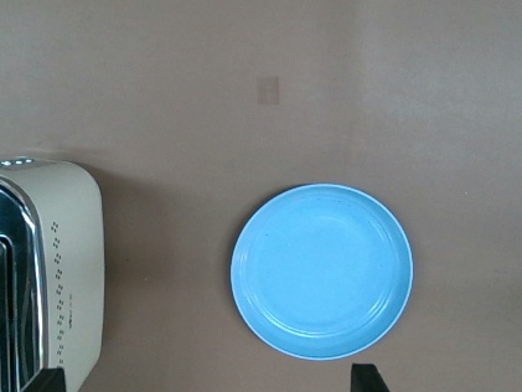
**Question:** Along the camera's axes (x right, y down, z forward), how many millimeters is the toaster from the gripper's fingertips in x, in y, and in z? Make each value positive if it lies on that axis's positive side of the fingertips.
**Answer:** (-165, -35, 190)

